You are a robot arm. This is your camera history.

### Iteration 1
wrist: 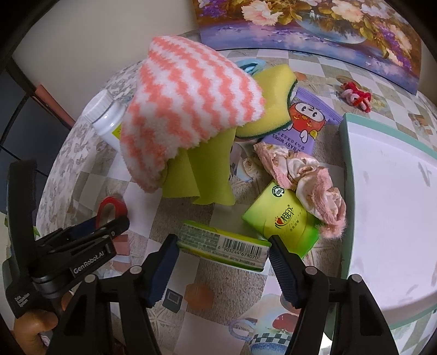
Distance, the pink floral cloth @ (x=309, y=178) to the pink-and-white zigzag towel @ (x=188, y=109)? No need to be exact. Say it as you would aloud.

four inches

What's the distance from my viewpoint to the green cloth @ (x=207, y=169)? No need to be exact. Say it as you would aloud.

five inches

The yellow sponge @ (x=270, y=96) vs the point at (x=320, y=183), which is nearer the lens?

the point at (x=320, y=183)


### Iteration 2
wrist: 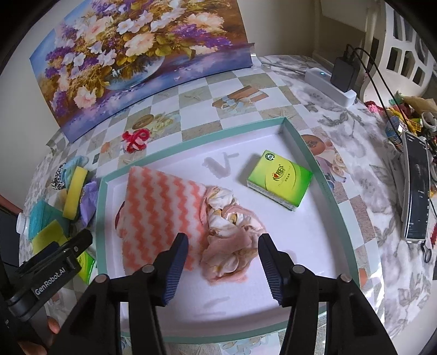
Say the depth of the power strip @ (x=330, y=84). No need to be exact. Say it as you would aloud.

nine inches

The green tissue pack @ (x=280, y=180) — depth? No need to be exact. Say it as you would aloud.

seven inches

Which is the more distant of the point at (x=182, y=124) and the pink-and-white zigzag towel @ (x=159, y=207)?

the point at (x=182, y=124)


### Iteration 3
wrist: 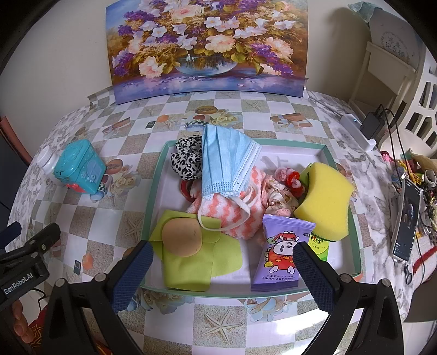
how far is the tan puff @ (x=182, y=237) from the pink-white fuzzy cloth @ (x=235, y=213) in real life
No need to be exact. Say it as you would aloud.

three inches

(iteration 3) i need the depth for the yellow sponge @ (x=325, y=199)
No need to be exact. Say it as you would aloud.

seven inches

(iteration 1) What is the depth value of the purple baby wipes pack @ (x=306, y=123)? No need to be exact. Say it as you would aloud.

six inches

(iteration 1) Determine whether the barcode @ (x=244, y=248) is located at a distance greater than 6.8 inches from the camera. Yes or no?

no

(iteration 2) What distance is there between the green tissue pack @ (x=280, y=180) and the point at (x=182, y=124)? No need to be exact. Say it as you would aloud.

eight inches

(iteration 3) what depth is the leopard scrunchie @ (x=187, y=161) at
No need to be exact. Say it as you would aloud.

nine inches

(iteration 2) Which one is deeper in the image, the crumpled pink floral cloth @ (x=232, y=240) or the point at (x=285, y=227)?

the point at (x=285, y=227)

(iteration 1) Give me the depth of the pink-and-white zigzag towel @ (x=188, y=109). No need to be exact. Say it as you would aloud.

four inches

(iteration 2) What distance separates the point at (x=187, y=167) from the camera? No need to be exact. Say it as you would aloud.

nine inches

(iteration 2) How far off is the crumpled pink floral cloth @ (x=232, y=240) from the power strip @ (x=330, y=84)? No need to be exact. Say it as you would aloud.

thirteen inches

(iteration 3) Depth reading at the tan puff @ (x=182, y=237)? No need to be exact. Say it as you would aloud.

seven inches

